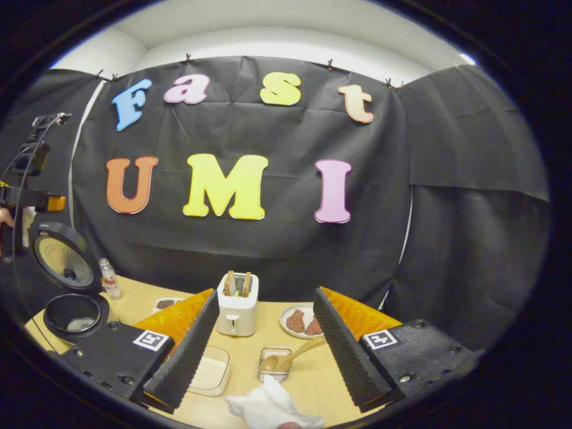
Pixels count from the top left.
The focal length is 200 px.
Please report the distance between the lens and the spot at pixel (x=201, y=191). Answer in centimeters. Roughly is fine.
76
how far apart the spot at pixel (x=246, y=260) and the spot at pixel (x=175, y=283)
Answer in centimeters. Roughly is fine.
39
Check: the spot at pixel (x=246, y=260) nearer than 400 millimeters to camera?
No
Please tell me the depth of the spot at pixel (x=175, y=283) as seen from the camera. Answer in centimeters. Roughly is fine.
75
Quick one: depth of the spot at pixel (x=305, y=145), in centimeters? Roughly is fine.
81
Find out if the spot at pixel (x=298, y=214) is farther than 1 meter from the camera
No
